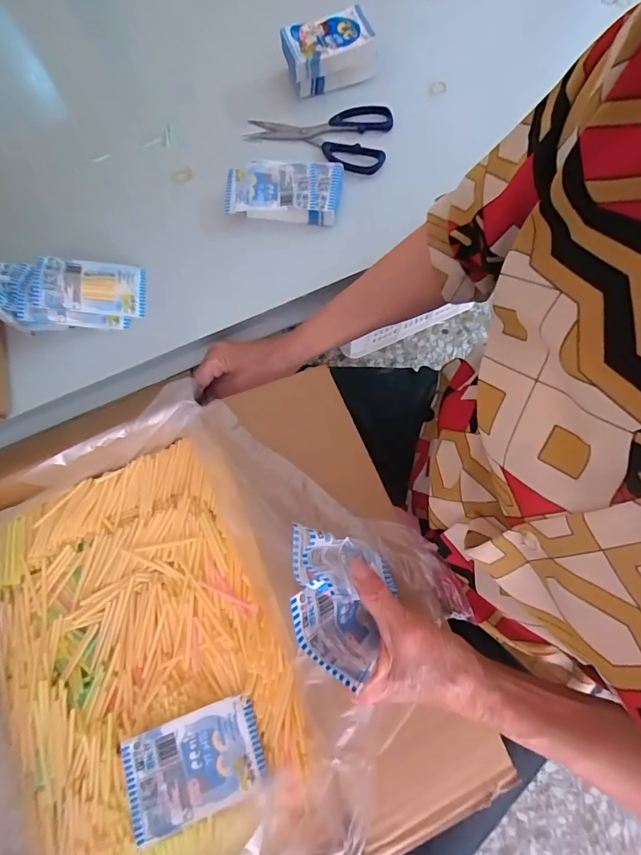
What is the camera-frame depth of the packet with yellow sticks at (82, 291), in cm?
44.0
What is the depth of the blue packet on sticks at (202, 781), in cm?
33.0
